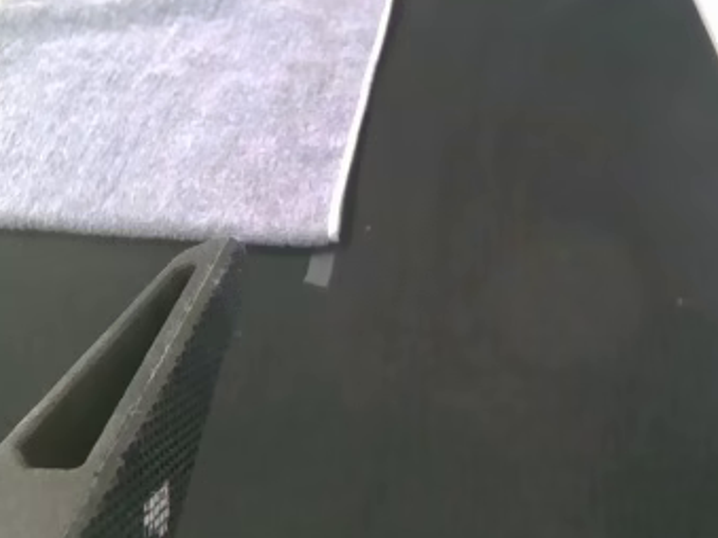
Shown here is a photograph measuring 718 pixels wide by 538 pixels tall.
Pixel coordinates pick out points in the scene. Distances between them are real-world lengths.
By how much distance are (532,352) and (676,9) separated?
0.41 metres

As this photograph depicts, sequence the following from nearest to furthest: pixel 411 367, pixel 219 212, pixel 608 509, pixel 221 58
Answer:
pixel 608 509 < pixel 411 367 < pixel 219 212 < pixel 221 58

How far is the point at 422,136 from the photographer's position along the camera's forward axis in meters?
0.48

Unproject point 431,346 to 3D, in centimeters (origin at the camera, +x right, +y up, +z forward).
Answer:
(3.9, -4.1, 35.8)

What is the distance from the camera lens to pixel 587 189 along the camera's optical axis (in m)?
0.43

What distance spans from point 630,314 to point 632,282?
0.079 ft

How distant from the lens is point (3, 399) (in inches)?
14.10

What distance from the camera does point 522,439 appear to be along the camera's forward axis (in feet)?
1.04

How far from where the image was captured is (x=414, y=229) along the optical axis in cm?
41.8

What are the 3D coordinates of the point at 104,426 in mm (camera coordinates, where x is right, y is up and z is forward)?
(-31, -19, 88)

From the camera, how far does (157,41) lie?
1.865 feet

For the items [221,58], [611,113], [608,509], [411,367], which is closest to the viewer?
[608,509]

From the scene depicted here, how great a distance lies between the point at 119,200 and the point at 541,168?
26.9 cm

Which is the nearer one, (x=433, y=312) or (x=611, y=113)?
(x=433, y=312)

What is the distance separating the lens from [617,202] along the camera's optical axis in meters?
0.42

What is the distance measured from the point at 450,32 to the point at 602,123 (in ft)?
0.55

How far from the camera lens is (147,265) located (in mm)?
415

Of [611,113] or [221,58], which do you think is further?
[221,58]

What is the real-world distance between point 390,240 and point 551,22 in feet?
0.97

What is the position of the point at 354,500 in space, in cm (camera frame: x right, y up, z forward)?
(-0.1, -10.4, 30.5)

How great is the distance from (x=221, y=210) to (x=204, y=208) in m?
0.01

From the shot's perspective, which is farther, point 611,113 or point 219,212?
point 611,113

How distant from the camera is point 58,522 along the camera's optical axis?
0.07 m
